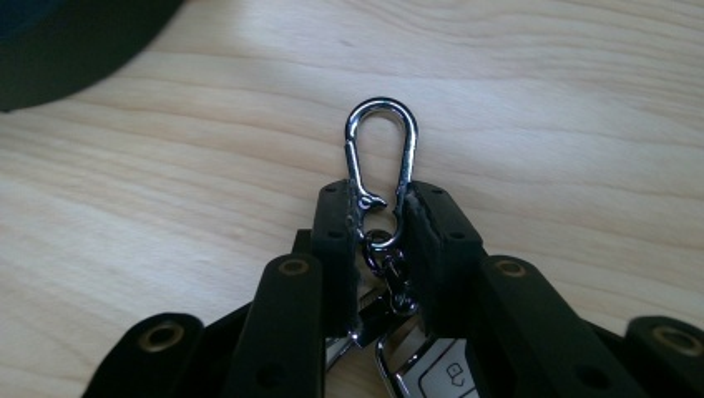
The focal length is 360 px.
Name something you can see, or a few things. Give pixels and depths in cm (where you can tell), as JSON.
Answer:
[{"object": "grey car key fob", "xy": [435, 377], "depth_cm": 8.4}, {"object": "short chain", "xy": [391, 269]}, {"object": "shiny silver carabiner clip", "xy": [381, 150], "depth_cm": 11.1}]

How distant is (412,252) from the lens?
85mm

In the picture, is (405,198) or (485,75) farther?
(485,75)

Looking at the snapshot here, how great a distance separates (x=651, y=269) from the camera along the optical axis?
109mm

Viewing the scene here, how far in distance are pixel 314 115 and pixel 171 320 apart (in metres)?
0.07

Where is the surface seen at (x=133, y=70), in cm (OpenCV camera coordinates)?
(-6.9, -4.1, 11.4)

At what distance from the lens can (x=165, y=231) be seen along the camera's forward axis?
112 millimetres

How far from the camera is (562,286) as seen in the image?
10.9 centimetres

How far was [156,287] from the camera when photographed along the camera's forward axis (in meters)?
0.11

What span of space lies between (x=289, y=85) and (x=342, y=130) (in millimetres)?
22

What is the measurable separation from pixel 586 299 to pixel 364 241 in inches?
2.89

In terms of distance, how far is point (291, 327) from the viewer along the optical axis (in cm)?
5.5

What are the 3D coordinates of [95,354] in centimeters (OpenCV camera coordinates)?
(-8.0, 4.8, 11.1)

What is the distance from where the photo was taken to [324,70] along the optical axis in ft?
0.37

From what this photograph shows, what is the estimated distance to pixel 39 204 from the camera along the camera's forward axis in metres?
0.11

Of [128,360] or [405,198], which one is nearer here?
[128,360]

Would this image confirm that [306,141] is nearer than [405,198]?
No

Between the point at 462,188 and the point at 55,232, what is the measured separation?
0.13 meters
